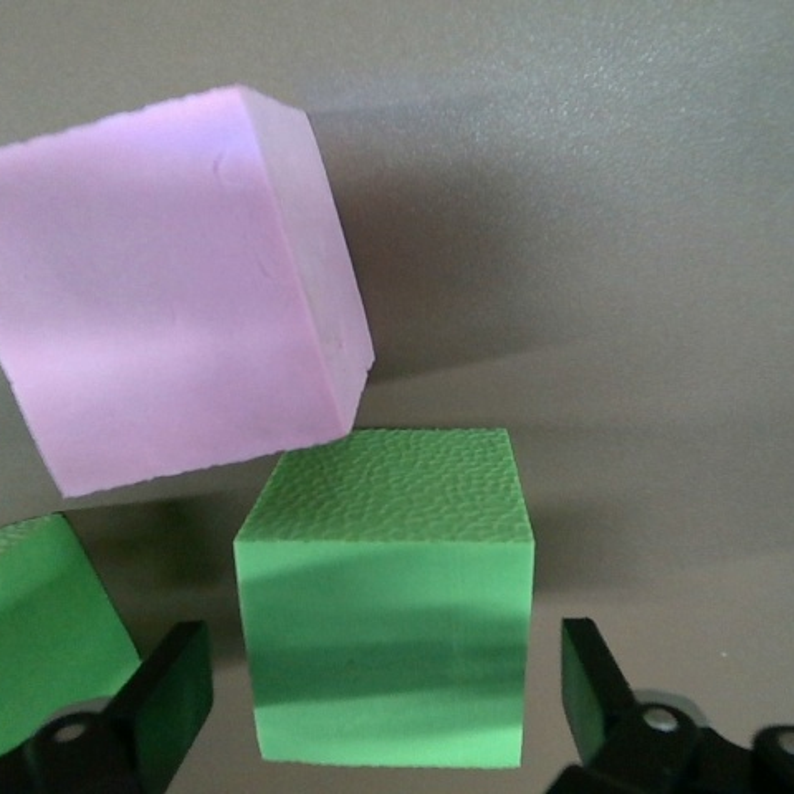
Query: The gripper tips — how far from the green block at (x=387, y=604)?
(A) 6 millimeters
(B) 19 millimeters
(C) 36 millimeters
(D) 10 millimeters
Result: (C)
